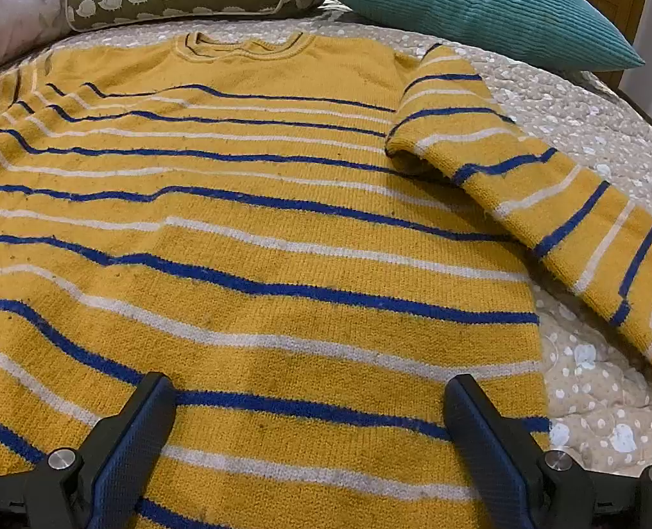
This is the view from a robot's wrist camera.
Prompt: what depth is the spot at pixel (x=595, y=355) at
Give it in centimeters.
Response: 13.9 cm

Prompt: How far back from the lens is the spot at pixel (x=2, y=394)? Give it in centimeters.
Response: 9.5 cm

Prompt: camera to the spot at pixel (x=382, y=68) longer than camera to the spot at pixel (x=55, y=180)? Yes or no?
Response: yes

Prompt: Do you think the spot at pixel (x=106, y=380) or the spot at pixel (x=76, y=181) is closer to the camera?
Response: the spot at pixel (x=106, y=380)

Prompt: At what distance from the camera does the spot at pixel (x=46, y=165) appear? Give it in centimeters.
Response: 20.5 cm

